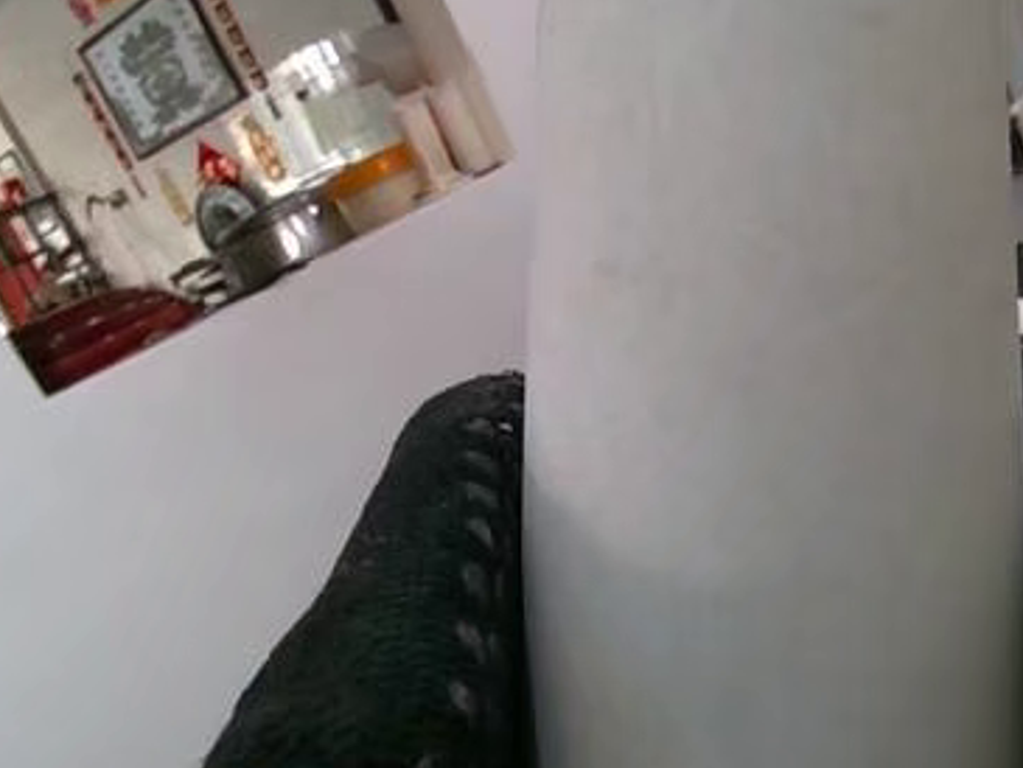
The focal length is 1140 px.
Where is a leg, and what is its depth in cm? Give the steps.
Location: (774, 424)
Opposite edges: (529, 406), (1019, 385)
Span in the image = √((1019 - 529)² + (406 - 385)²) = 490 px
Real span ≈ 3.0 cm
Distance from the camera = focal length · real span / span in the image = 1140 · 3.0 / 490 = 7.0 cm
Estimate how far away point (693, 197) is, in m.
0.065
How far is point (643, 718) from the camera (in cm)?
6.9
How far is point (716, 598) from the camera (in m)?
0.068
